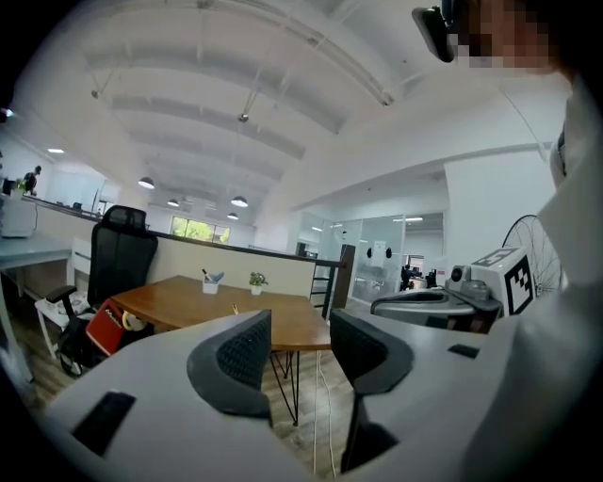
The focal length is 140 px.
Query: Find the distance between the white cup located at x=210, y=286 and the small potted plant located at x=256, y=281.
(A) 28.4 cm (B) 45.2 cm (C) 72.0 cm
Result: A
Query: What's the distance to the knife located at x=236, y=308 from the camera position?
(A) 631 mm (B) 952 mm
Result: A
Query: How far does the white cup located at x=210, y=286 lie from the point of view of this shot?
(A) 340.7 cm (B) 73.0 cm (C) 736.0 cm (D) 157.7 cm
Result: B
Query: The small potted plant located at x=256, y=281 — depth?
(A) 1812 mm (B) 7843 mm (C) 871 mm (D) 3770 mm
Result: C
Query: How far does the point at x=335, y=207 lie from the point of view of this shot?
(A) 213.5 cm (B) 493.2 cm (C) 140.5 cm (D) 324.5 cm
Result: B
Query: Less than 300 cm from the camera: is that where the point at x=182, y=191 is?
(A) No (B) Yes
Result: A
